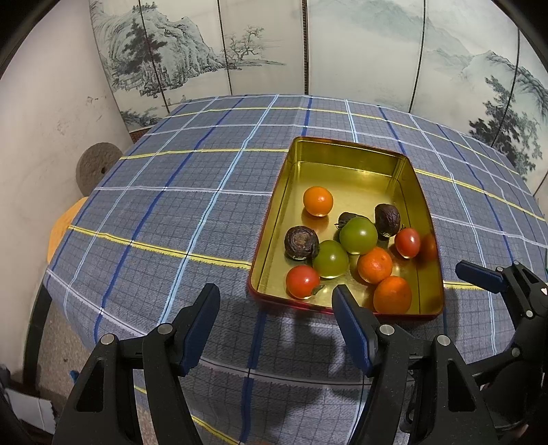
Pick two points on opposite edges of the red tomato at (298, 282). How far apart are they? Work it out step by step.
Real span ≈ 3.2 cm
Opposite edges: (285, 283), (320, 281)
Span in pixels = √((320 − 285)² + (283 − 281)²) = 35 px
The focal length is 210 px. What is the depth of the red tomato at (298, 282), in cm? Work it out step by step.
Distance from the camera = focal length × real span ÷ span in pixels = 210 × 3.2 ÷ 35 = 19.2 cm
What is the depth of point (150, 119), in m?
1.205
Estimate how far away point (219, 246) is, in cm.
24.0
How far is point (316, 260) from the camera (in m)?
0.192
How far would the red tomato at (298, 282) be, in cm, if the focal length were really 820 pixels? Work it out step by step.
Distance from the camera = focal length × real span ÷ span in pixels = 820 × 3.2 ÷ 35 = 75.0 cm
